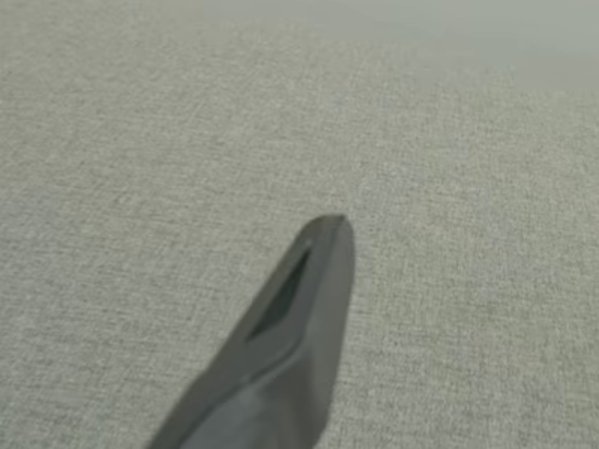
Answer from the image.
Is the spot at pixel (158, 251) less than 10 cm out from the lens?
no
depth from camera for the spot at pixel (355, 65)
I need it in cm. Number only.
41.6
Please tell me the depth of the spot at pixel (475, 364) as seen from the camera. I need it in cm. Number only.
23.1
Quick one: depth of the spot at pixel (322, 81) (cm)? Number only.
39.2
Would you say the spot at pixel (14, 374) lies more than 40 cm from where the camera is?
no
